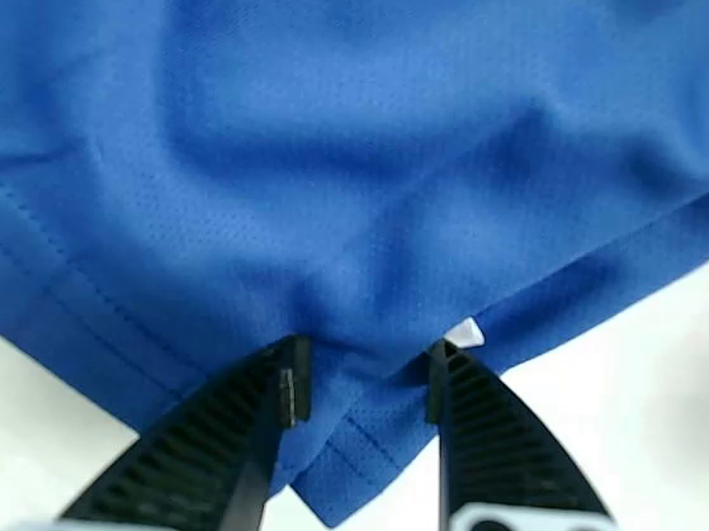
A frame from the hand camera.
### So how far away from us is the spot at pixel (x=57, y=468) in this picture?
Approximately 148 mm

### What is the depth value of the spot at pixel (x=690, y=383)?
Approximately 172 mm

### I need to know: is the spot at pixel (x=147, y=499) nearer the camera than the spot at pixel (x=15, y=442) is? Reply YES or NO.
YES

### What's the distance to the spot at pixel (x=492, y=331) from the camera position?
Approximately 140 mm

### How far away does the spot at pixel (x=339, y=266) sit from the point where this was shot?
Approximately 122 mm

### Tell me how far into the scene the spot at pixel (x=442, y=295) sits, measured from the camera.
Approximately 122 mm

